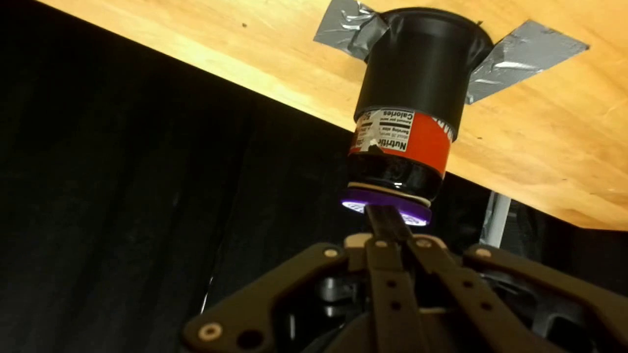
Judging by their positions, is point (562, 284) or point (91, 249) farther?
point (91, 249)

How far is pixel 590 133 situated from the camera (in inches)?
14.17

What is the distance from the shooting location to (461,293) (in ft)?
0.306

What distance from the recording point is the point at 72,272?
58.0 cm

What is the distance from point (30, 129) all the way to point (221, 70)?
0.365 metres

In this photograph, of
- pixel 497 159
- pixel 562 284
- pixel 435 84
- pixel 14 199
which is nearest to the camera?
pixel 562 284

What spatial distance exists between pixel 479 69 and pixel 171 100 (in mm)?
557

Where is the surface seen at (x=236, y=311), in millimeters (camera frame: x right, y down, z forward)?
(-20, 34, 92)

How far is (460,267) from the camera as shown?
0.106m

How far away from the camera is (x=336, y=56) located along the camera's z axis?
1.109 ft

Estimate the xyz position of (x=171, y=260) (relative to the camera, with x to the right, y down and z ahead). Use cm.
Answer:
(-25.8, 14.8, 64.5)

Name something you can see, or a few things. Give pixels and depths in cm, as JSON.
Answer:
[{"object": "purple lid", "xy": [412, 210], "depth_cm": 24.6}, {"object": "worktop", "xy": [549, 142], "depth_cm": 40.4}, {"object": "black holder", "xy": [415, 73], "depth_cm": 25.0}]

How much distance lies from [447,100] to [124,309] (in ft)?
1.984

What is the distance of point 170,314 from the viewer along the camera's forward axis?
0.631 metres

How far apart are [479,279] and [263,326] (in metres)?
0.060

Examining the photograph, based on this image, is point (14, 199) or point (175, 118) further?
point (175, 118)

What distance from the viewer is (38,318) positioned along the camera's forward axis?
557 mm

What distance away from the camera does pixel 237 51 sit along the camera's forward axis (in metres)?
0.379
